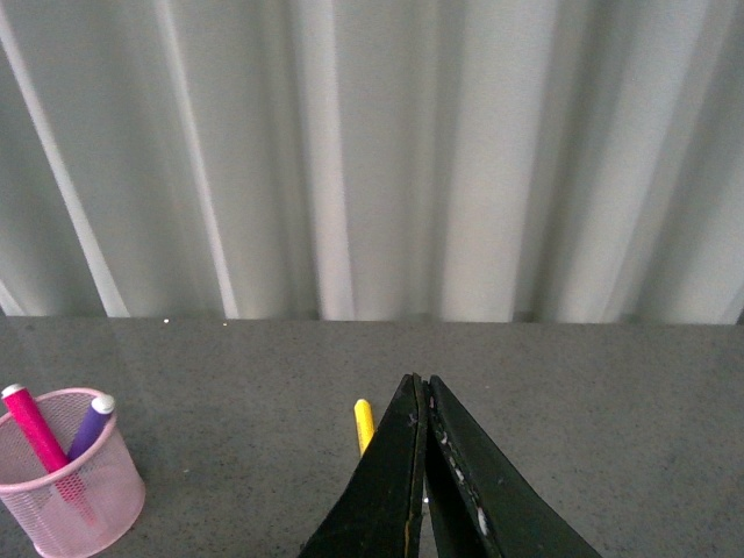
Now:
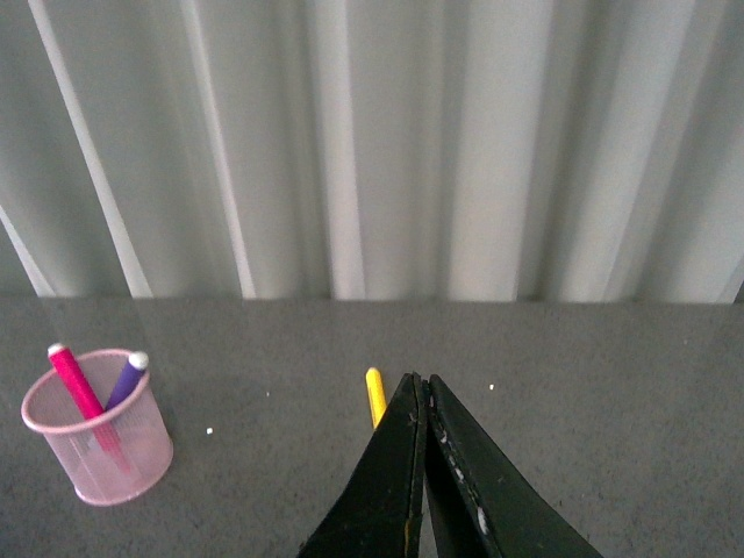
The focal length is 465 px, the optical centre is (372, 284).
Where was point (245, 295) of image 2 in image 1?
[228, 315]
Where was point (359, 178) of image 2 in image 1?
[348, 195]
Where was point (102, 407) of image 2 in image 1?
[65, 455]
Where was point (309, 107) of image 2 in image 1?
[295, 119]
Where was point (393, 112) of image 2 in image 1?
[384, 125]
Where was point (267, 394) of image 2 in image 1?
[249, 428]
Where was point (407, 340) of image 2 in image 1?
[398, 365]
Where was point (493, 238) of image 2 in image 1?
[489, 257]
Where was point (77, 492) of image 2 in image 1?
[36, 548]
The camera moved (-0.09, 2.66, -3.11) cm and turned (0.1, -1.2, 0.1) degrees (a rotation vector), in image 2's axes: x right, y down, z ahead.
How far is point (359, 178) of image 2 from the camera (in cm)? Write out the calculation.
Same point in image 1: (348, 195)
Lens distortion: small
Corrected for the turn = (348, 195) rotated by (-0.1, 1.2, -0.1) degrees = (358, 196)
Disparity in y = 196 - 178 = 18 px
Pixels from centre = 196 - 284 = -88 px
Depth = (focal length · move down - pixels from centre · move ahead) / disparity = (465 · 2.66 - (-88) · (-3.11)) / 18 = (1236.9 - 273.68) / 18 = 963.22 / 18 = 53.5 cm
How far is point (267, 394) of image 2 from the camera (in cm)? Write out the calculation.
Same point in image 1: (249, 428)
Lens distortion: small
Corrected for the turn = (249, 428) rotated by (-0.1, 1.2, -0.1) degrees = (260, 428)
Disparity in y = 428 - 394 = 34 px
Pixels from centre = 428 - 284 = 144 px
Depth = (focal length · move down - pixels from centre · move ahead) / disparity = (465 · 2.66 - 144 · (-3.11)) / 34 = (1236.9 - (-447.84)) / 34 = 1684.74 / 34 = 49.6 cm
